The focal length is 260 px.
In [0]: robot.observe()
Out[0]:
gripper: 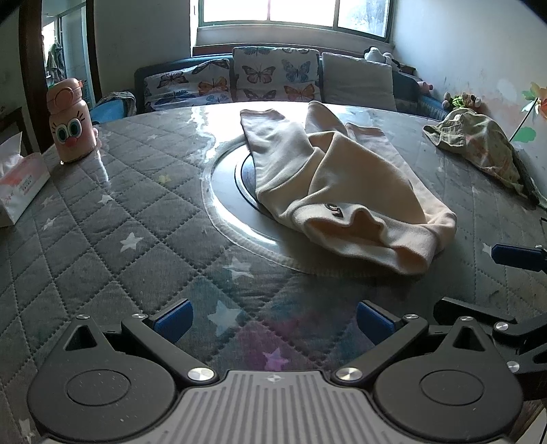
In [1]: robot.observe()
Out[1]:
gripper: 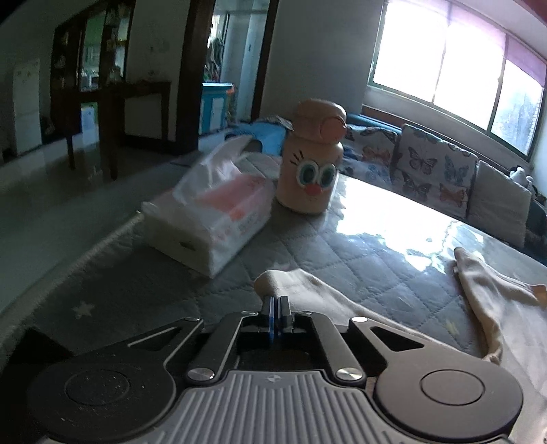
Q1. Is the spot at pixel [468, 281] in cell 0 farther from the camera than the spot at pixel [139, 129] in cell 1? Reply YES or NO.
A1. NO

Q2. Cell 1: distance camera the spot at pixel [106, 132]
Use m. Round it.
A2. 2.12 meters

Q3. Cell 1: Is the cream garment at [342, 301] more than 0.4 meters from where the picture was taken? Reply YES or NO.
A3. NO

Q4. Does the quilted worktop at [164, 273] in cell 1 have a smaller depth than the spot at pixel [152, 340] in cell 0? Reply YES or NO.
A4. NO

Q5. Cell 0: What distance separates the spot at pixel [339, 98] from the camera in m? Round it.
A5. 1.60 meters

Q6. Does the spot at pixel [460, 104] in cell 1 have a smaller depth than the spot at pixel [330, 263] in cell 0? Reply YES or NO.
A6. NO

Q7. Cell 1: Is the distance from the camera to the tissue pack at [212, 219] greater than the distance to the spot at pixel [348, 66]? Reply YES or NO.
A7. NO

